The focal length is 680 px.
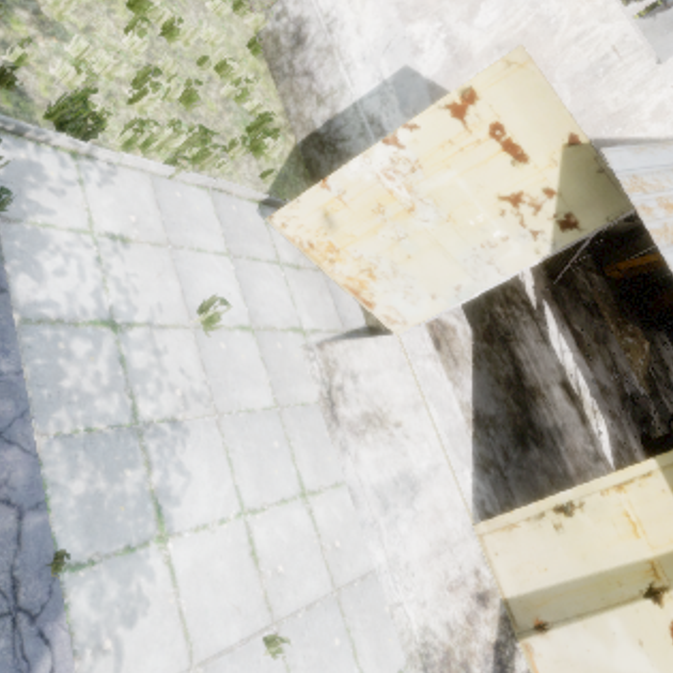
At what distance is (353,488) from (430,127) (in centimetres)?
440

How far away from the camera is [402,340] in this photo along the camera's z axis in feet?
34.3

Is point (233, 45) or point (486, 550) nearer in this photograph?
point (486, 550)

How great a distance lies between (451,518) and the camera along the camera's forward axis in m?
9.51

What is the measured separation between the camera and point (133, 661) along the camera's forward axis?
564 cm

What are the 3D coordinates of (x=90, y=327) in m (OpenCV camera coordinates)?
(-2.25, -0.13, 6.50)

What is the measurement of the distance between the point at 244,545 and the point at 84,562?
170cm

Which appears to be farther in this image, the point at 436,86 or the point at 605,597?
the point at 436,86

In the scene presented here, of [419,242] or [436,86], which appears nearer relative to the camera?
[419,242]

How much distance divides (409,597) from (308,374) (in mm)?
2805

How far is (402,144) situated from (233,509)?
4.36 m

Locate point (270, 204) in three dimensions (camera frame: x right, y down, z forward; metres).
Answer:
(-0.95, -1.97, 9.83)

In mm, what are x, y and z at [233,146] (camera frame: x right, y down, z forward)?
(-1446, -2734, 9481)

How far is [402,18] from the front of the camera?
10.3m

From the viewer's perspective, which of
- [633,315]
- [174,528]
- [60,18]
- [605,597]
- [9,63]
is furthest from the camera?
[633,315]

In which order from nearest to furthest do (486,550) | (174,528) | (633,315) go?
(174,528), (486,550), (633,315)

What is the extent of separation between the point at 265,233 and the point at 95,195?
2772 millimetres

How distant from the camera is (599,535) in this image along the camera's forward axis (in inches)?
344

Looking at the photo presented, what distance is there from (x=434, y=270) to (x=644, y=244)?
69.4ft

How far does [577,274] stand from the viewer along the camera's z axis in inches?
911

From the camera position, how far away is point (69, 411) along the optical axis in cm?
600

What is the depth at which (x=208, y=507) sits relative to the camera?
6774 mm

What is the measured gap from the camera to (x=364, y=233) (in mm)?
8894
